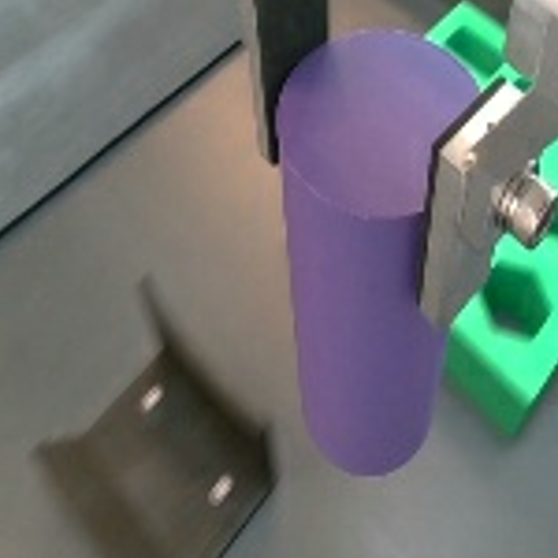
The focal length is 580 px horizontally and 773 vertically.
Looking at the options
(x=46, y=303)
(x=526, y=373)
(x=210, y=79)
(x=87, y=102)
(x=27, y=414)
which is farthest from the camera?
(x=210, y=79)

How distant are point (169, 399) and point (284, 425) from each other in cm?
8.6

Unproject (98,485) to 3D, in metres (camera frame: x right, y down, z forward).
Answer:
(-0.119, 0.104, 0.396)

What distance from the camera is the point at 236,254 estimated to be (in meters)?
0.499

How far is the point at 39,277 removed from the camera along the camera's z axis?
501mm

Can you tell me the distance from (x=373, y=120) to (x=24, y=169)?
18.15 inches

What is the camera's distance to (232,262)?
0.496 meters

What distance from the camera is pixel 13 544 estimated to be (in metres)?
0.402

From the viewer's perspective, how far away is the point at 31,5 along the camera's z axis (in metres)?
0.533

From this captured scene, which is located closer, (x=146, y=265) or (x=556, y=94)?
(x=556, y=94)

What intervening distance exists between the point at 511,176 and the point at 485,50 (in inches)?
18.97

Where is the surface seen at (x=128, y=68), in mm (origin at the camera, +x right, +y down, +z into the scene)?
(-139, -147, 567)

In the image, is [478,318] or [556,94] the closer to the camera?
[556,94]

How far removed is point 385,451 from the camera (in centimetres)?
18.3

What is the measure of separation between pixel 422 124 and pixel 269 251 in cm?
36.7

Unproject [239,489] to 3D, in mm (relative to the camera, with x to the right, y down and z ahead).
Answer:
(-26, 109, 400)

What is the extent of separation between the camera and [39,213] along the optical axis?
0.533 meters

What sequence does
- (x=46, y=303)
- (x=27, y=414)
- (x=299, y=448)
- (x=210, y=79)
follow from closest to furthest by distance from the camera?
1. (x=299, y=448)
2. (x=27, y=414)
3. (x=46, y=303)
4. (x=210, y=79)

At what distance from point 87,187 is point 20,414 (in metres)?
0.169

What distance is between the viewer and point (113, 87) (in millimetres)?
560

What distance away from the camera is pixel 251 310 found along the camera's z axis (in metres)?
0.473

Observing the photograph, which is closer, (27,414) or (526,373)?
(526,373)

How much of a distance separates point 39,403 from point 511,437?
352mm
